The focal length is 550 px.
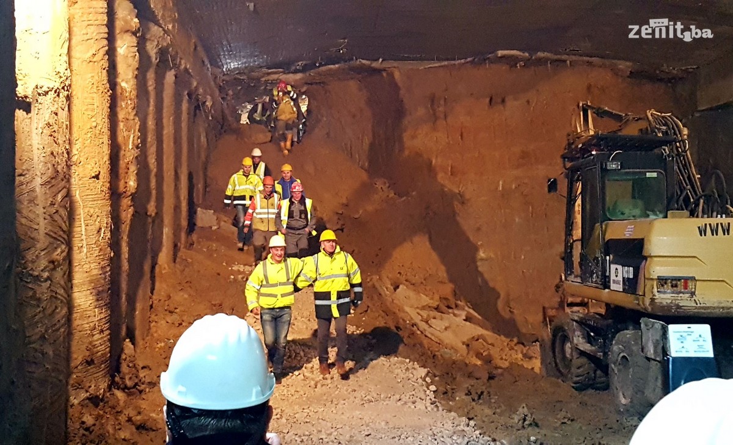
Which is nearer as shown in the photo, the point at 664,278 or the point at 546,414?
the point at 664,278

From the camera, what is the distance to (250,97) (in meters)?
16.0

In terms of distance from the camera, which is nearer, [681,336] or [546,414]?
[681,336]

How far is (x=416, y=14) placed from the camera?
956 cm

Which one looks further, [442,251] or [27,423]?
[442,251]

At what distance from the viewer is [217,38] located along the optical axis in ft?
38.2

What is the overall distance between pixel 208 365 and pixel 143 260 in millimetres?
6477

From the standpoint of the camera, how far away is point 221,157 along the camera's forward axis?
1401 cm

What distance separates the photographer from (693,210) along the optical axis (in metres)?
7.29

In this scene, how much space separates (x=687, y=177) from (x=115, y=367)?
7720 mm

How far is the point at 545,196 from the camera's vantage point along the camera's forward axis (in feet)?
36.5

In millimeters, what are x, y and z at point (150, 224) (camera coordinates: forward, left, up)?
(8172, 3227, -37)

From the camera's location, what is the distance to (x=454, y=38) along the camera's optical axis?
1073 centimetres

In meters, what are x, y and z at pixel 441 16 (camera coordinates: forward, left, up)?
(9.61, -1.31, 3.62)

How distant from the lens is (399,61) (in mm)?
12547

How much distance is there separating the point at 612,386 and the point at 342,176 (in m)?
8.91

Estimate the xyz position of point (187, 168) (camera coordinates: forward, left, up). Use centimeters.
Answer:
(1128, 369, 111)

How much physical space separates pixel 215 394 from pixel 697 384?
1.46m

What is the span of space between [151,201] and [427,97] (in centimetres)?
677

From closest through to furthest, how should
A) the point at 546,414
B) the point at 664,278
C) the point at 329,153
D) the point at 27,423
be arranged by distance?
the point at 27,423, the point at 664,278, the point at 546,414, the point at 329,153

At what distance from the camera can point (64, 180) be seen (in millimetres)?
5203

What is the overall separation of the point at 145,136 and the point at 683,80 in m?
10.3

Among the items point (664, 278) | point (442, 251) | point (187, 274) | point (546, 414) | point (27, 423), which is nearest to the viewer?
point (27, 423)
